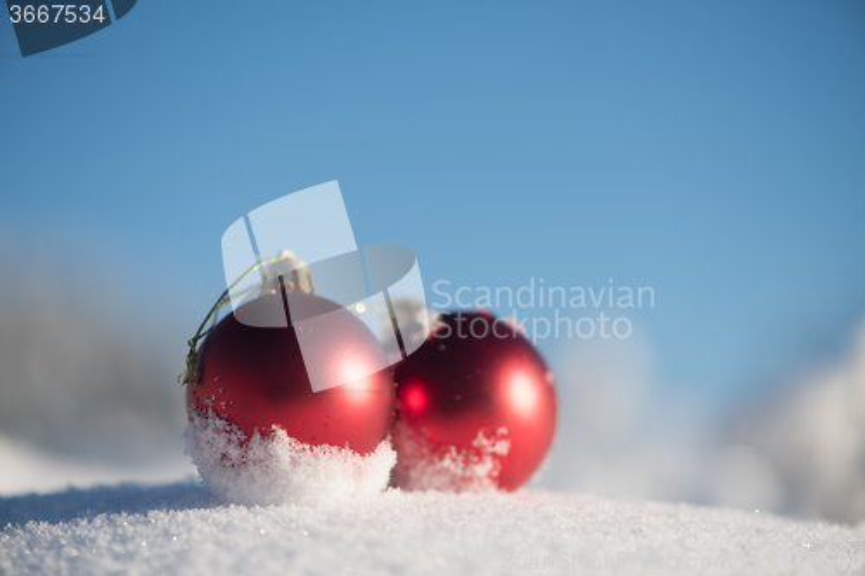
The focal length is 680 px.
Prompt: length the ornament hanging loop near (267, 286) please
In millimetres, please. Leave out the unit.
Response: 55

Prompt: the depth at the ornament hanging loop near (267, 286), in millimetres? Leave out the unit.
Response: 214

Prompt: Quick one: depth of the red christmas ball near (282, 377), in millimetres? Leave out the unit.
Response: 184

